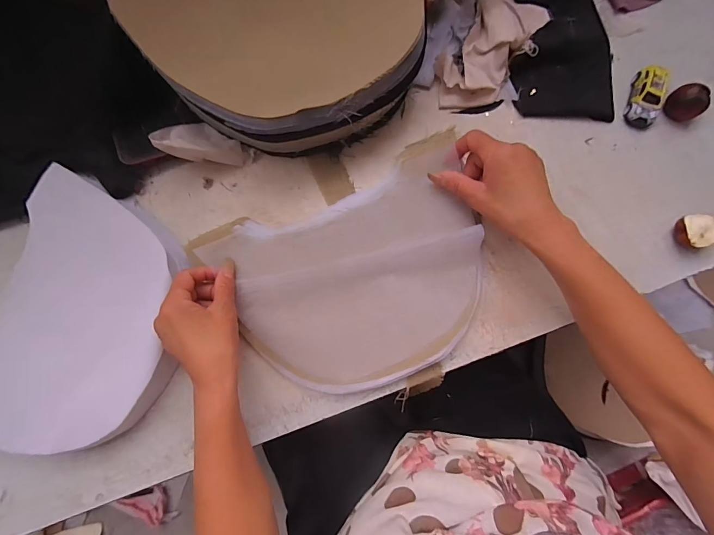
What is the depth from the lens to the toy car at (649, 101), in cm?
38.9
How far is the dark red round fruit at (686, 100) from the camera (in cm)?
38.7
